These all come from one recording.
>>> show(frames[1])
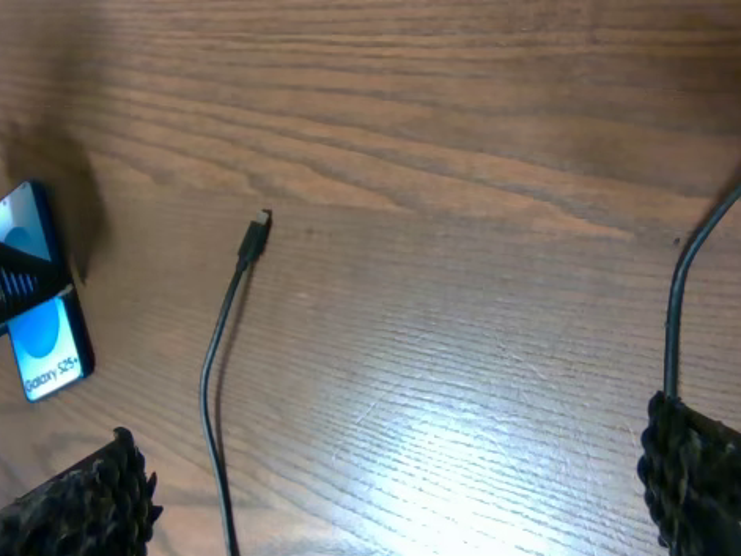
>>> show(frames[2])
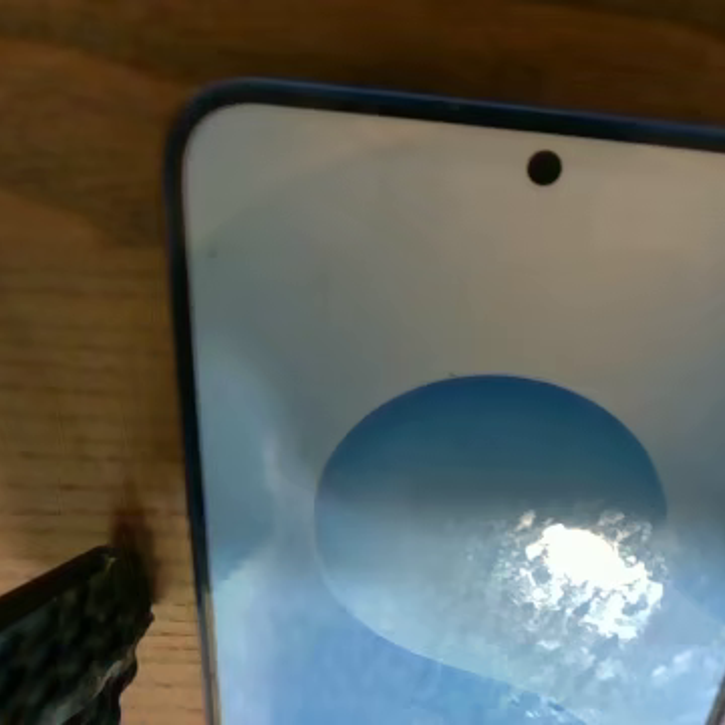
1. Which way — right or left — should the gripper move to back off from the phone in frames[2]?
Left.
